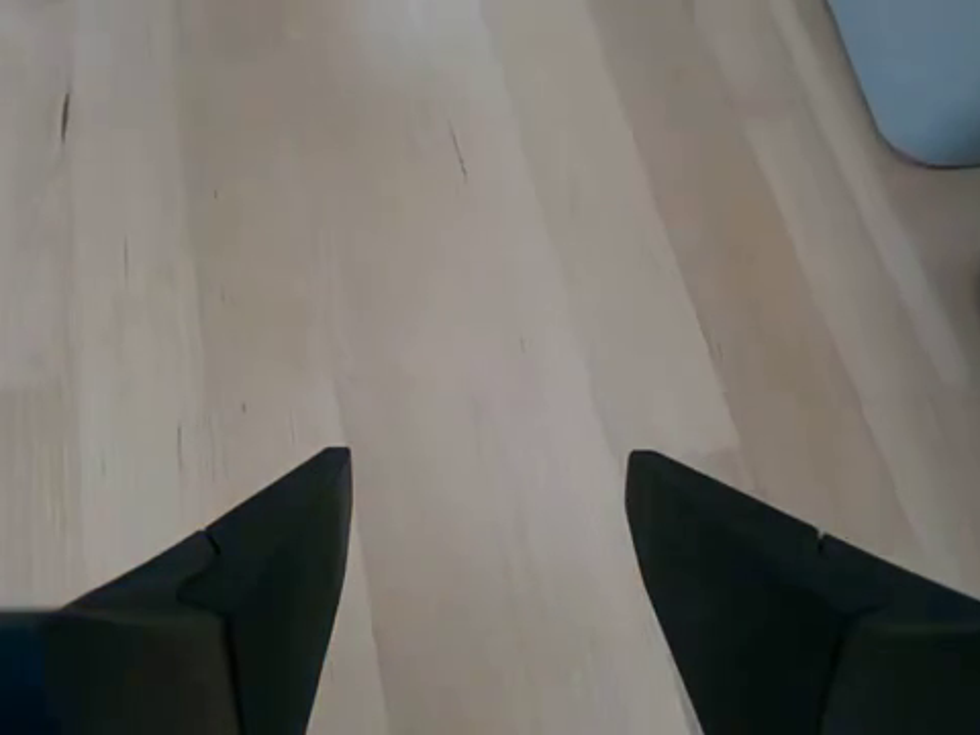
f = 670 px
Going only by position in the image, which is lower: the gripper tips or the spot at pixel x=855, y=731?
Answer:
The spot at pixel x=855, y=731 is lower in the image.
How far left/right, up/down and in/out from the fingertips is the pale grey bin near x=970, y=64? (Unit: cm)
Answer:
The fingertips will meet the pale grey bin after a gripper-frame move of 17.9 cm to the right, 7.3 cm up and 16.0 cm forward.
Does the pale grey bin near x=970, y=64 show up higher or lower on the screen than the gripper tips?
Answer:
In the picture, the pale grey bin near x=970, y=64 appears higher than the gripper tips.
